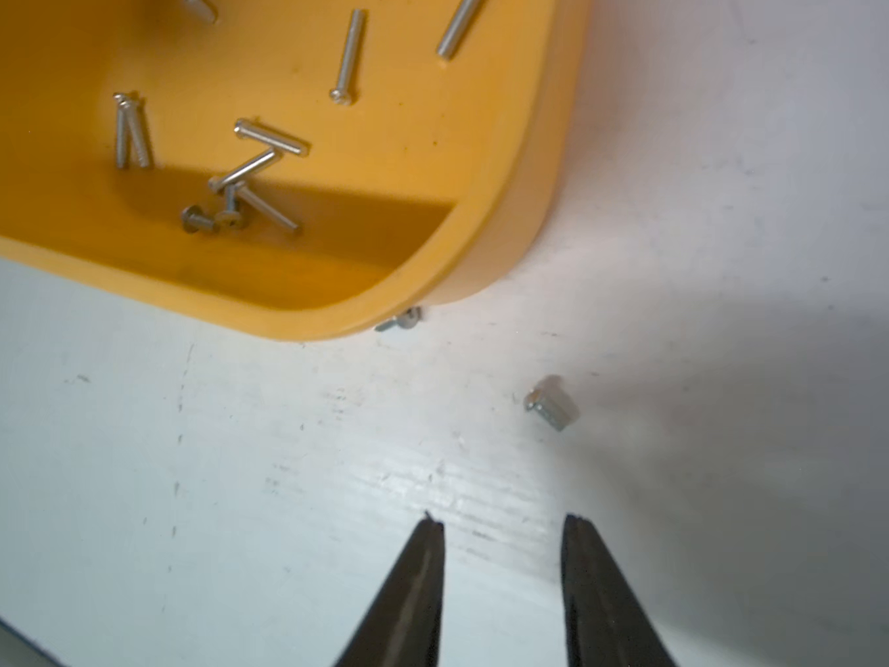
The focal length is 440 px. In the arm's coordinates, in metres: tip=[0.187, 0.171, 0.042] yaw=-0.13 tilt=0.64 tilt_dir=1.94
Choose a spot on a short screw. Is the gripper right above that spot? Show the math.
Short screw: at (196, 221)
Where the gripper would land: (540, 485)
Gap right in the picture ≈ -0.141 m
Gap up in the picture ≈ 0.083 m
Picture right, in the arm's axes = (cos(yaw), sin(yaw)) = (cos(-0.13), sin(-0.13)) = (0.992, -0.130)
Picture up, in the arm's axes = (-sin(yaw), cos(yaw)) = (0.130, 0.992)
Move = gap right * picture right + gap up * picture up = -0.141 * (0.992, -0.130) + 0.083 * (0.130, 0.992) = (-0.129, 0.101) m
Target = tip + move = (0.187, 0.171) + (-0.129, 0.101) = (0.058, 0.272) m
Length of the move = sqrt((-0.129)^2 + 0.101^2) = 0.164 m
Lined up (within 0.02 m)? 0.164 >= 0.02, so no
